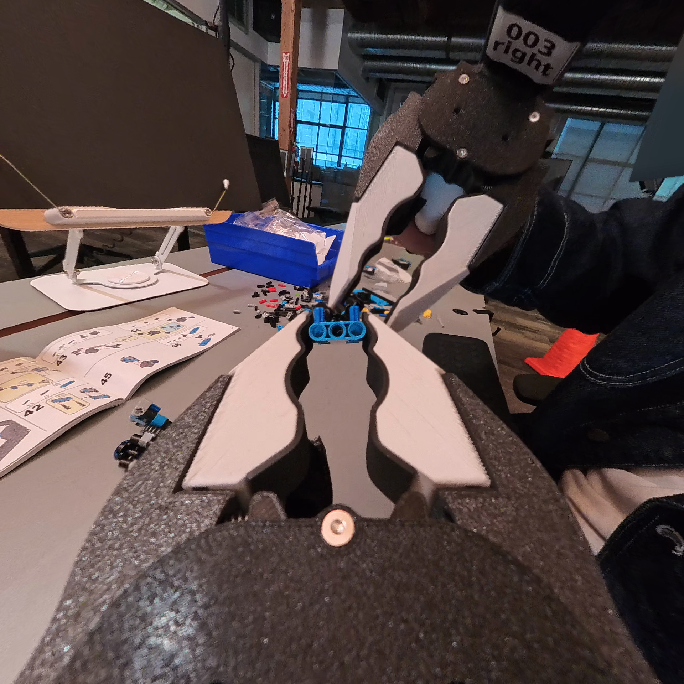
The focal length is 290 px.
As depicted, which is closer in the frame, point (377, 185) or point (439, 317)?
point (377, 185)

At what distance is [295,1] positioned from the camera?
333.6 cm

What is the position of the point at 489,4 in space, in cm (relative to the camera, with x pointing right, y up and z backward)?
(181.1, 415.4, -352.8)

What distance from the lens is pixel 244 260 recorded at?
0.652m

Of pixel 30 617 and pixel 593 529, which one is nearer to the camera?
pixel 30 617

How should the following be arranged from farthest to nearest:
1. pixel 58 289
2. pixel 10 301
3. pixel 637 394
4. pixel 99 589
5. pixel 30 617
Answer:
pixel 58 289, pixel 10 301, pixel 637 394, pixel 30 617, pixel 99 589

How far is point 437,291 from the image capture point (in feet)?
0.513

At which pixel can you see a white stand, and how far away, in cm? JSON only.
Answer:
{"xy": [118, 277], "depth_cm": 50.7}

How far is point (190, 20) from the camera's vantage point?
376.1 cm

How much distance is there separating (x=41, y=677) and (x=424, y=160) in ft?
0.698

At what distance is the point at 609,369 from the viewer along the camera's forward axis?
0.247 meters

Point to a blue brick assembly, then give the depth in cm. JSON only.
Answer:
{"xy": [336, 329], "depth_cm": 12.2}

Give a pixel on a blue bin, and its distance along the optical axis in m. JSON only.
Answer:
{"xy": [266, 252], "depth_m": 0.619}

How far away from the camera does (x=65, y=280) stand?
0.481 metres

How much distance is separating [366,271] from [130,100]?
1.815ft

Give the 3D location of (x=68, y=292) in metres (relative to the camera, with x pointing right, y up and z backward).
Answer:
(-0.427, 0.077, -0.448)

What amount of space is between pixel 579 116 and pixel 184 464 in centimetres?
704.5

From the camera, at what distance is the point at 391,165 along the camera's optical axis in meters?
0.160

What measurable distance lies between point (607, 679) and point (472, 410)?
1.97 inches

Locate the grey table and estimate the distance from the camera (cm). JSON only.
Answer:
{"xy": [55, 518], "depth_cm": 18.9}

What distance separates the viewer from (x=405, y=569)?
4.7 cm
